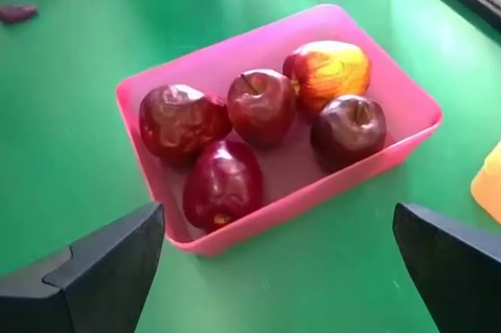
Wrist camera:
**Question:** How far is the pink-red tray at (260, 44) from the end of the gripper fingers in centimetres?
**Answer:** 30.3 centimetres.

**Question:** How far is the glossy red apple at (260, 96) from the end of the gripper fingers in centimetres?
**Answer:** 21.0 centimetres.

**Question:** How far is the glossy dark red round fruit at (223, 190) from the end of the gripper fingers in centimetres?
**Answer:** 17.0 centimetres.

